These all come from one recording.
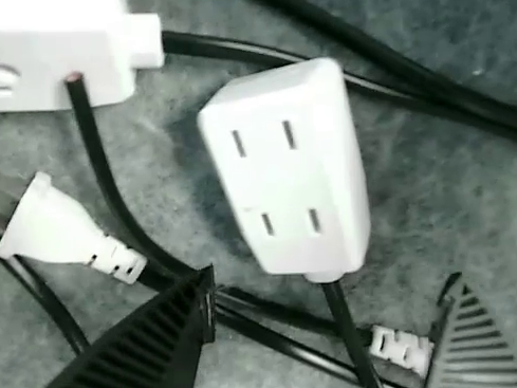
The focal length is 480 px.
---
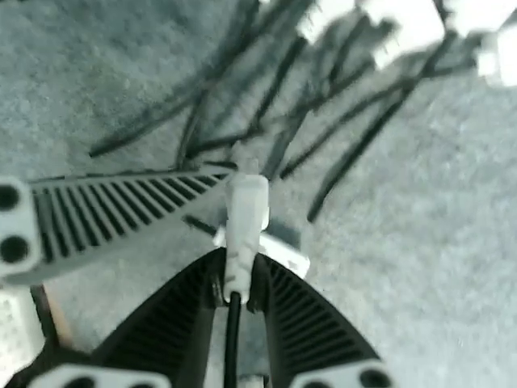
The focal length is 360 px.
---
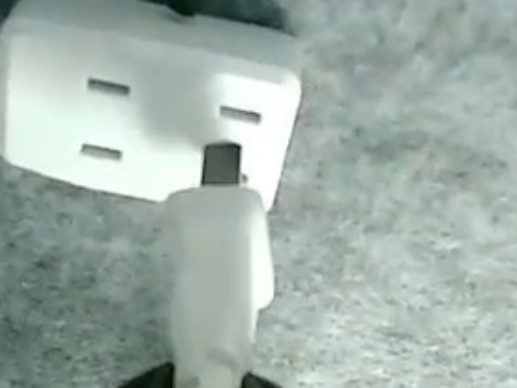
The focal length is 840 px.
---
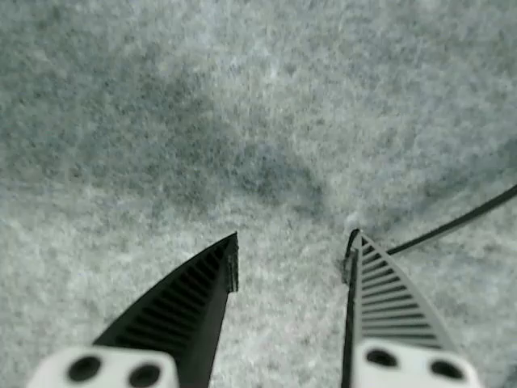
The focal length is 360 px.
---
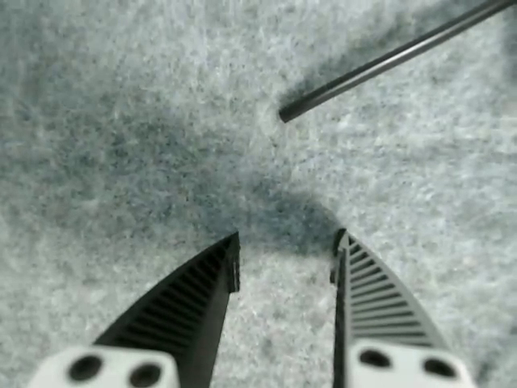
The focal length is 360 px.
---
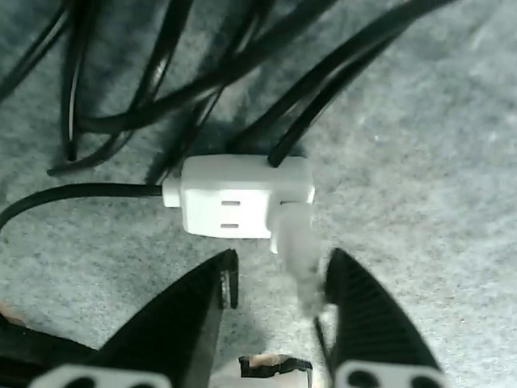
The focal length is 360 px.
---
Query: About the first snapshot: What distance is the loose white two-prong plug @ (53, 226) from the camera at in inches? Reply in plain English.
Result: That's 5.1 inches.
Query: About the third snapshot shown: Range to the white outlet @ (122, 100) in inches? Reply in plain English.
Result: Approximately 5.6 inches.
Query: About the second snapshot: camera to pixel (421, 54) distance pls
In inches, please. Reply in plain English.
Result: 7.5 inches or so.
